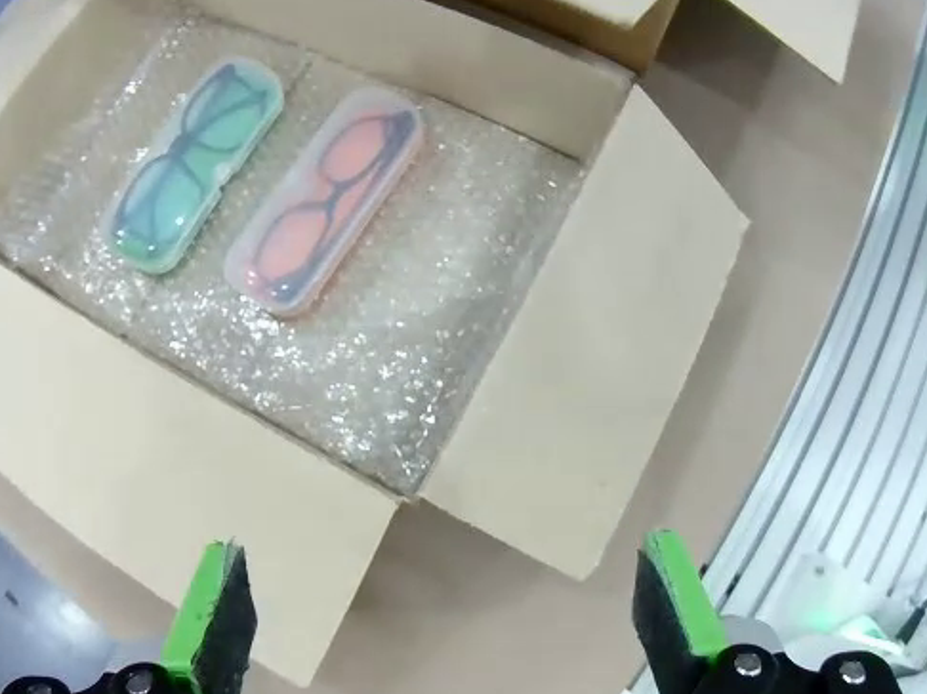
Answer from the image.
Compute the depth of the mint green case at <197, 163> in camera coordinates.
41.9 centimetres

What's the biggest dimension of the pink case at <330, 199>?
16.8 centimetres

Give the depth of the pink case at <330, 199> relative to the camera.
44.6 centimetres

